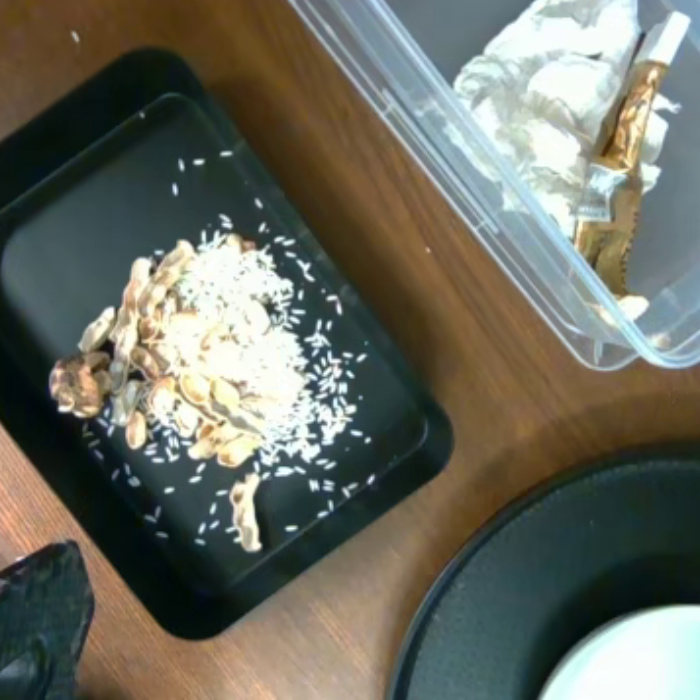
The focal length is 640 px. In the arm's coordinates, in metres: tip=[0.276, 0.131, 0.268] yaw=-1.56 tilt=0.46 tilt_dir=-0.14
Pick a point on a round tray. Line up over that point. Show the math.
Round tray: pixel (591, 551)
Spot straight below the gripper: (362, 402)
Gap right in the image: about 0.140 m
Gap up in the image: about -0.091 m
Image right, in the arm's axes = (cos(yaw), sin(yaw)) = (cos(-1.56), sin(-1.56)) = (0.011, -1.000)
Image up, in the arm's axes = (-sin(yaw), cos(yaw)) = (1.000, 0.011)
Move = gap right * image right + gap up * image up = 0.140 * (0.011, -1.000) + (-0.091) * (1.000, 0.011) = (-0.089, -0.141) m
Goal = tip + move = (0.276, 0.131) + (-0.089, -0.141) = (0.187, -0.010) m
Distance to move = sqrt((-0.089)^2 + (-0.141)^2) = 0.167 m
Lined up before the move (within 0.02 m)? 0.167 >= 0.02, so no
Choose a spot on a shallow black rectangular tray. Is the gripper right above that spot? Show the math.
Shallow black rectangular tray: pixel (12, 248)
Spot straight below the gripper: (362, 402)
Gap right in the image: about -0.199 m
Gap up in the image: about 0.085 m
Image right, in the arm's axes = (cos(yaw), sin(yaw)) = (cos(-1.56), sin(-1.56)) = (0.011, -1.000)
Image up, in the arm's axes = (-sin(yaw), cos(yaw)) = (1.000, 0.011)
Move = gap right * image right + gap up * image up = -0.199 * (0.011, -1.000) + 0.085 * (1.000, 0.011) = (0.083, 0.200) m
Goal = tip + move = (0.276, 0.131) + (0.083, 0.200) = (0.359, 0.331) m
Distance to move = sqrt(0.083^2 + 0.200^2) = 0.217 m
Lined up (within 0.02 m)? 0.217 >= 0.02, so no
